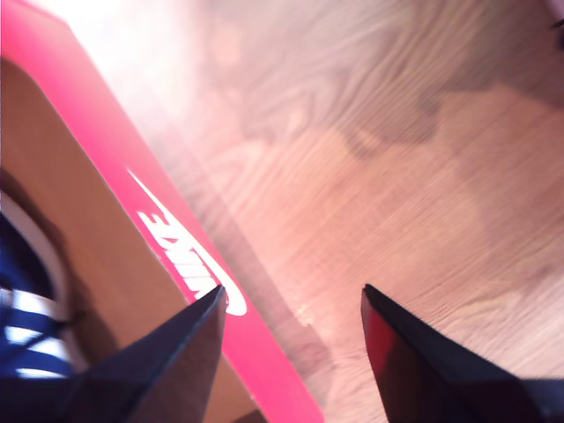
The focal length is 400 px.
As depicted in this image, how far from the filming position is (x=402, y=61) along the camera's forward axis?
271 millimetres

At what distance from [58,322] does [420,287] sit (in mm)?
258

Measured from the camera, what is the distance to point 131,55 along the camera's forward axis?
0.938 feet

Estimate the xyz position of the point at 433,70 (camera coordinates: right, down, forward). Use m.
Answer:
(0.098, -0.095, 0.270)

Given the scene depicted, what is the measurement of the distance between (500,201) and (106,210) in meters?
0.280

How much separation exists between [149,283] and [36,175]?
0.371ft

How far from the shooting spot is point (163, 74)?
286 millimetres

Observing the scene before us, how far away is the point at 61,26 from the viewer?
0.921ft

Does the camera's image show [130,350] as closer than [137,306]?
Yes

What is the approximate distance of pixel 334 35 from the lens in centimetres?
27.2

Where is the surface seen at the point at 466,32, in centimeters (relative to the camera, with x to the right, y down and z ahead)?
(11.8, -11.8, 26.5)

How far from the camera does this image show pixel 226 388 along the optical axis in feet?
1.002

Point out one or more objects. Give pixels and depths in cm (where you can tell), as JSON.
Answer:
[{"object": "swoosh-marked box wall", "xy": [167, 228]}, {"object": "striped blue shoe", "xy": [22, 326], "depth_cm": 26.3}]

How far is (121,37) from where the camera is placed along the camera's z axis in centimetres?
28.5

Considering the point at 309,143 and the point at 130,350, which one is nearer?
the point at 130,350

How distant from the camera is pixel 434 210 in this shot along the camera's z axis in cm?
28.2

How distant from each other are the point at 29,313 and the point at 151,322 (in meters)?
0.080
